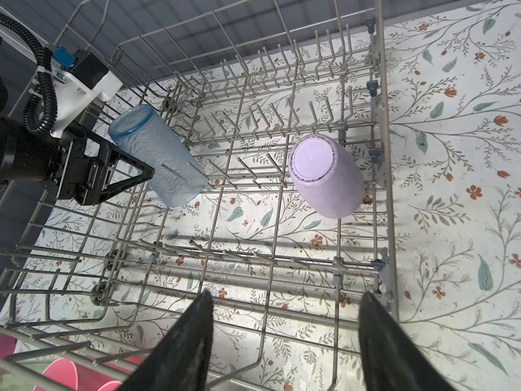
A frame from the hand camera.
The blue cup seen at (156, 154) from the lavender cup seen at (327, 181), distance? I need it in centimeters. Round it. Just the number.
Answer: 25
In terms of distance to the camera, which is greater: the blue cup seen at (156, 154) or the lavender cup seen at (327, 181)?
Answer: blue cup
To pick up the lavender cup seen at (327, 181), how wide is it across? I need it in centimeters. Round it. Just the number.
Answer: 6
